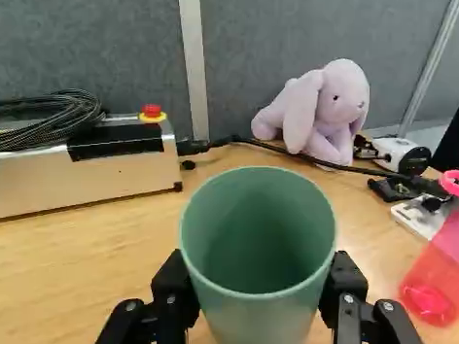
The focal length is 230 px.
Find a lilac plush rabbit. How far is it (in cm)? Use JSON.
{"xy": [338, 105], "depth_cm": 43.4}
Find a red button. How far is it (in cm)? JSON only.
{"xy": [151, 112], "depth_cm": 38.8}
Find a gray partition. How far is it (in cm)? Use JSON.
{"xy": [68, 28], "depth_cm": 37.8}
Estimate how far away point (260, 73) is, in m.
0.571
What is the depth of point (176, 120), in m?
0.542
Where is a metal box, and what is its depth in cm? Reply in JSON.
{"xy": [49, 184], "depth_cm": 31.7}
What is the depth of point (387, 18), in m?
0.653
